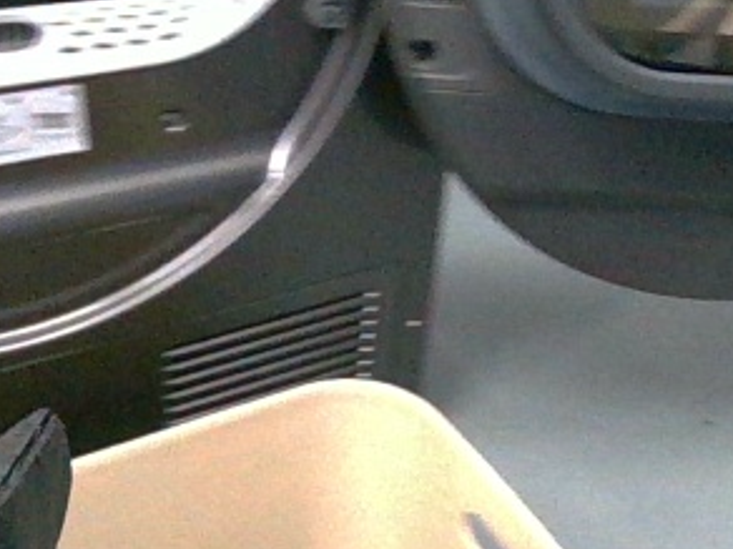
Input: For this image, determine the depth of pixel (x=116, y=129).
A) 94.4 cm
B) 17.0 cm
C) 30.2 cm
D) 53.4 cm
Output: D) 53.4 cm
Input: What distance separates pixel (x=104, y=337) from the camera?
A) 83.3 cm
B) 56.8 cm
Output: B) 56.8 cm
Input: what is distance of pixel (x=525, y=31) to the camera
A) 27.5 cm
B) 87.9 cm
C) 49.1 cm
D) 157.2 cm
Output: C) 49.1 cm
